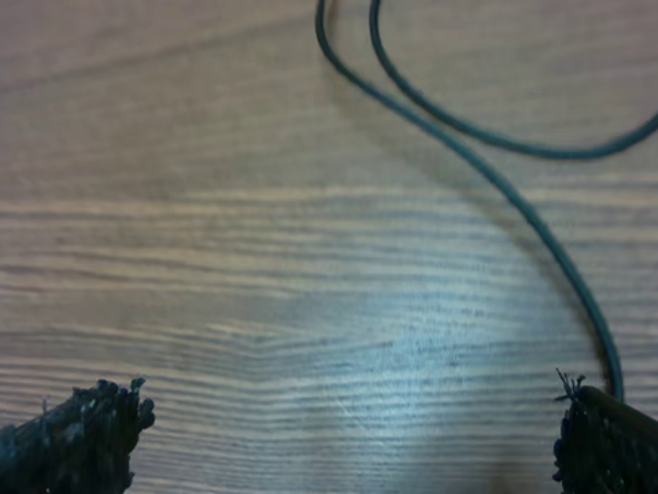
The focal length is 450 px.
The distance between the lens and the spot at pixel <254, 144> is 0.238 metres.
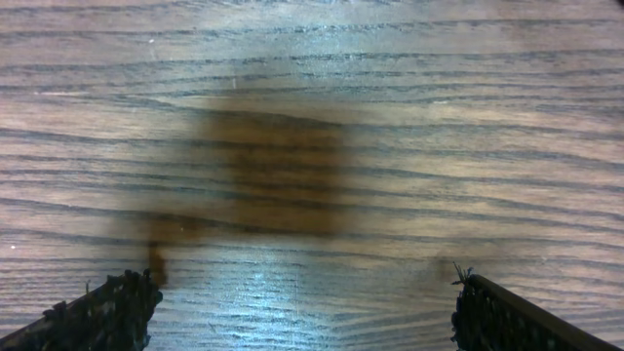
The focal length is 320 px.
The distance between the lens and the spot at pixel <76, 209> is 0.099 metres.
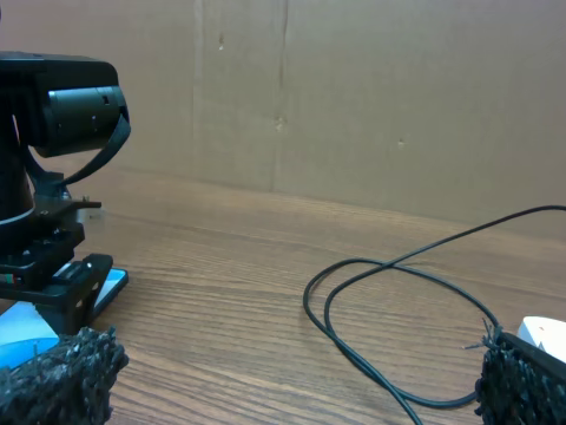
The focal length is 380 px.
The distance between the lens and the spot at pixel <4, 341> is 0.315 metres.
